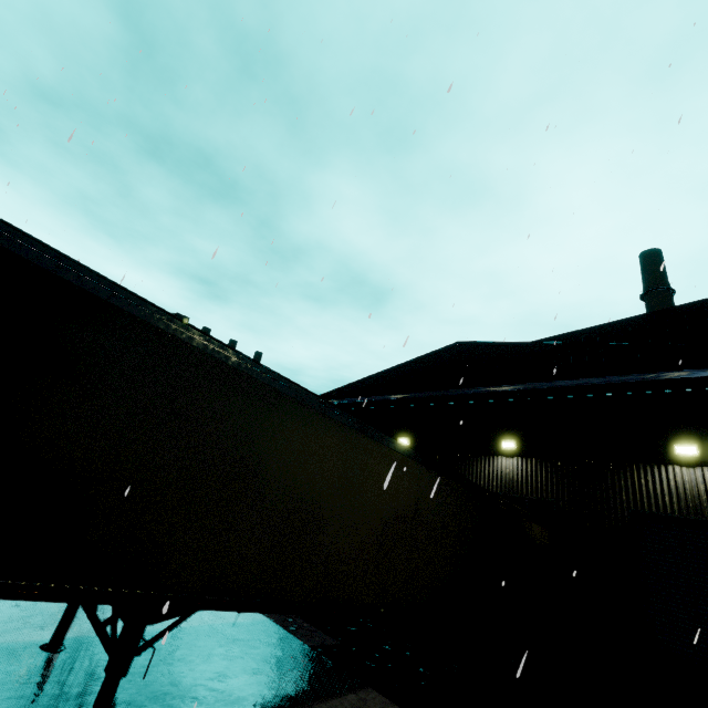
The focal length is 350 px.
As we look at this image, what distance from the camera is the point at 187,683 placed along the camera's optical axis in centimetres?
458

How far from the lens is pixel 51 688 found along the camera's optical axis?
3.99m

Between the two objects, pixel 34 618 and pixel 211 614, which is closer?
pixel 34 618

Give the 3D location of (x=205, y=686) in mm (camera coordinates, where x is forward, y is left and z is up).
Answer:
(4586, 1928, -4306)

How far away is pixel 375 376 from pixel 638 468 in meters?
12.3

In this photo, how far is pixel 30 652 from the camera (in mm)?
4598

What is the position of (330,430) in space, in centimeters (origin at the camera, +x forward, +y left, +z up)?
(561, 38, -122)

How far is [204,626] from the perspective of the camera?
20.8 ft

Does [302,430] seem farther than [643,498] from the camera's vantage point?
No

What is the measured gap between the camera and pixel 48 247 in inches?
135

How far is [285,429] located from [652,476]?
11538 millimetres

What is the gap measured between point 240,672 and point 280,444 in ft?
11.1

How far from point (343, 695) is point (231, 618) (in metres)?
2.97

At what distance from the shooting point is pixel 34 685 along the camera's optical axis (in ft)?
13.1

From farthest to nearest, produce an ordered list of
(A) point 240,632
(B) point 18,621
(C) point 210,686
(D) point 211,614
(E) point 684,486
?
1. (E) point 684,486
2. (D) point 211,614
3. (A) point 240,632
4. (B) point 18,621
5. (C) point 210,686

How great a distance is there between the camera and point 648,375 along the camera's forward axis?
9.23 meters

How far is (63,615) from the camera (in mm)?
4871

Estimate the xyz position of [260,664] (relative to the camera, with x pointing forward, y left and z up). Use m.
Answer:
(5.41, 1.43, -4.74)

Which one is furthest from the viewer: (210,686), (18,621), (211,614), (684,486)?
(684,486)

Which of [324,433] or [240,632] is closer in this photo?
[324,433]

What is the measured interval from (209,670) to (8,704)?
7.18 feet

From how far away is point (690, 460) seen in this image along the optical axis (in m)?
10.1

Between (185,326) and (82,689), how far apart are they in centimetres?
434
